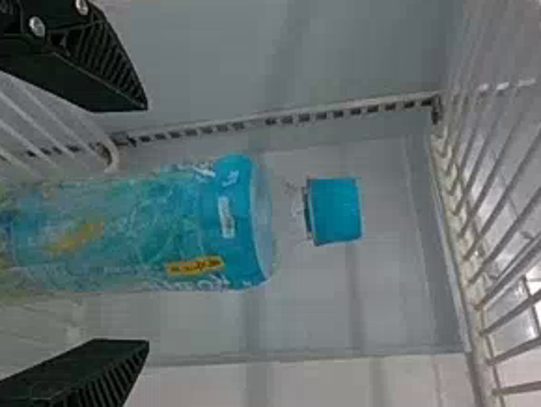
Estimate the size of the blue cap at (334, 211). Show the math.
True span ≈ 2.7 cm
Edges: (332, 180), (336, 241)
Span in the image = √((336 − 332)² + (241 − 180)²) = 61 px
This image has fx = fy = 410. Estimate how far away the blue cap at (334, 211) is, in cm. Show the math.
Distance = focal length × true span / span in the image = 410 × 2.7 / 61 = 18.1 cm
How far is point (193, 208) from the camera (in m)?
0.167
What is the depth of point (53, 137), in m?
0.285
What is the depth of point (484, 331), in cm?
24.8
